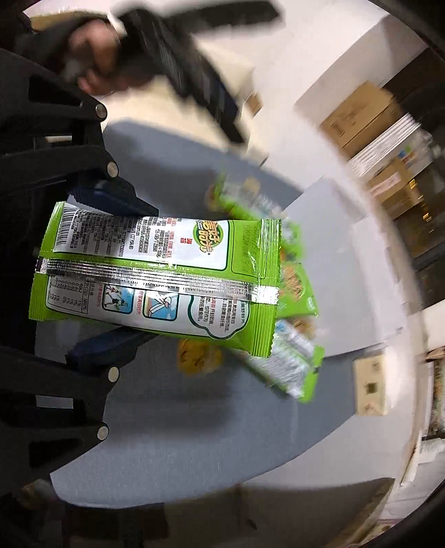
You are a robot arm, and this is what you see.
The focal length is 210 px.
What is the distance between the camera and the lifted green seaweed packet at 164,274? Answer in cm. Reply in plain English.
Depth: 9.4cm.

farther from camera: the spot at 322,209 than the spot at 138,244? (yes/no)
Yes.

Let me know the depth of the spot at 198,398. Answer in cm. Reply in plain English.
Looks like 18.7cm.

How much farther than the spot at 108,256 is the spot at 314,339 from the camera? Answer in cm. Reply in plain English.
The spot at 314,339 is farther by 19.3cm.

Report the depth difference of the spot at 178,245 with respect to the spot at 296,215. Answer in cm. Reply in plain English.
Around -26.9cm, I think.

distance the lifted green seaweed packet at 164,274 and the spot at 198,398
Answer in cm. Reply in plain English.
16.0cm

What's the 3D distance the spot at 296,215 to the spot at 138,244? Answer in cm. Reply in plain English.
Roughly 35.0cm.

